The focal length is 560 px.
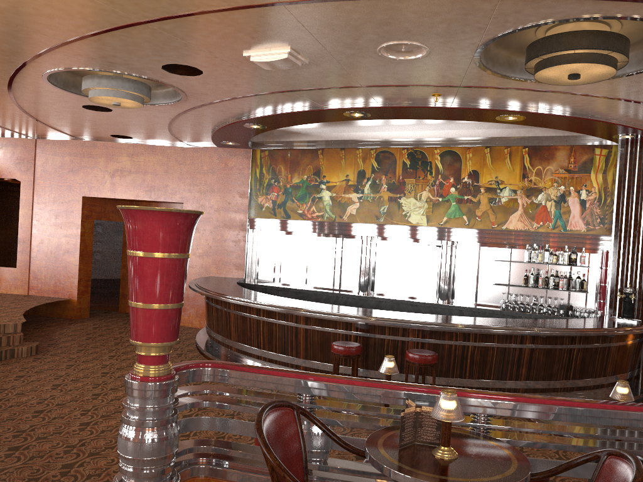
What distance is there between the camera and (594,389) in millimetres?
7020

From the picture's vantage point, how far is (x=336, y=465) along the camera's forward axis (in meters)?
2.65

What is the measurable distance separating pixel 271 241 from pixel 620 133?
6163mm

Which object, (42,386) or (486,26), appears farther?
(42,386)

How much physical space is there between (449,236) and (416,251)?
2.28ft

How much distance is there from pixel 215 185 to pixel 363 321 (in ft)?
17.9

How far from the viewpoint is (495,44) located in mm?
5132

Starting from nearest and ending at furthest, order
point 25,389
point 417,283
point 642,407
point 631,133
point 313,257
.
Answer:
point 642,407, point 25,389, point 631,133, point 417,283, point 313,257

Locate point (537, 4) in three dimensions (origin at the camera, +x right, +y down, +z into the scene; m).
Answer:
(1.47, -1.66, 3.78)

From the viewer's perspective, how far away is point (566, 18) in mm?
3970

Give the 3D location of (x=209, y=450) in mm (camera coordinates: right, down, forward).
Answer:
(-563, 1013, 2796)

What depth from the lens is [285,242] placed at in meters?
10.7

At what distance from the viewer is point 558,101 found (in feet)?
20.4

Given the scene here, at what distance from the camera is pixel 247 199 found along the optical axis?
10731 millimetres

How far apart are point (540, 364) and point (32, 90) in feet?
23.7

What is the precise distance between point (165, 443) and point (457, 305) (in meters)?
6.97

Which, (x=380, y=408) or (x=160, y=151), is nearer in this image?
(x=380, y=408)

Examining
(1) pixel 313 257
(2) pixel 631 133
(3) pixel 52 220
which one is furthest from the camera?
(3) pixel 52 220

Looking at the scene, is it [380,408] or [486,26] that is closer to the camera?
[380,408]

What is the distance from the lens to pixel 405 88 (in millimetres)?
6064

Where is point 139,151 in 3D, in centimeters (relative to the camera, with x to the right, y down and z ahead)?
(-362, -193, 1104)

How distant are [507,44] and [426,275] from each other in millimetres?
4978

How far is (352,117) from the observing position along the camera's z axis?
7377 mm
